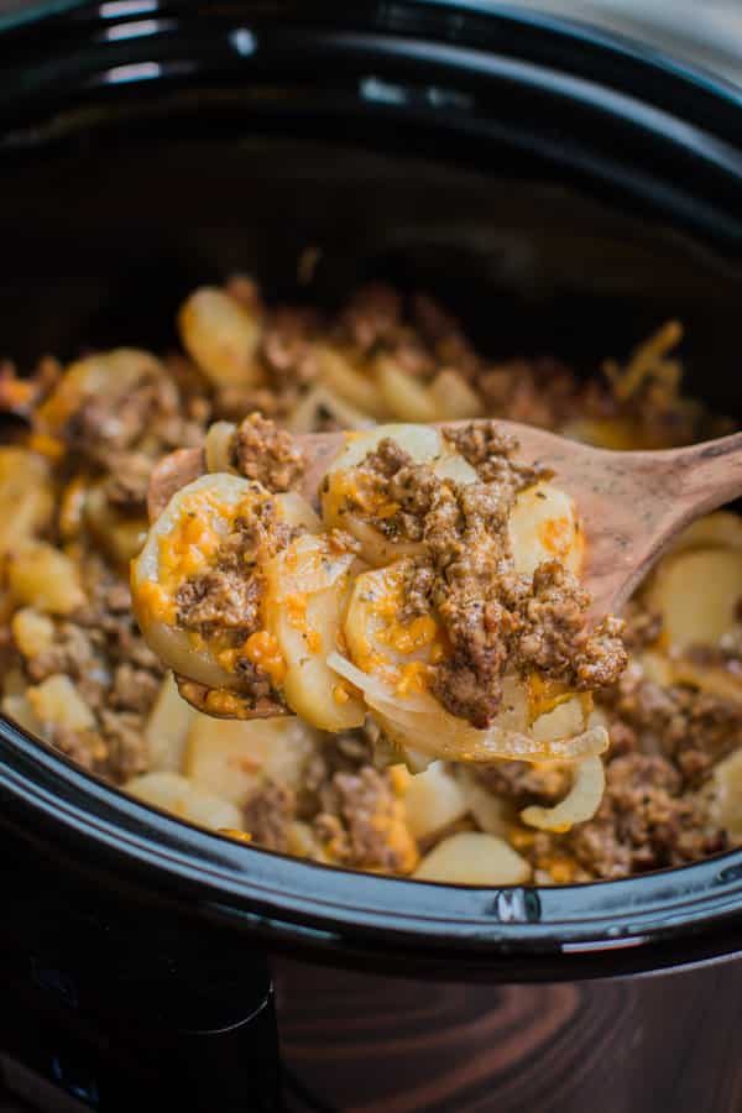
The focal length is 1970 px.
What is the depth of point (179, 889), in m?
0.413
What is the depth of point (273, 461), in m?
0.485
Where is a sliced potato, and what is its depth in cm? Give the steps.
Location: (196, 557)
Edge pixels: (161, 658), (233, 475)
Size in the image = √((233 - 161)² + (658 - 475)²) = 197 px
Actual size ≈ 4.6 cm
Depth = focal length · actual size / size in the image = 1970 · 4.6 / 197 = 46.0 cm
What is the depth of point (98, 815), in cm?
42.2
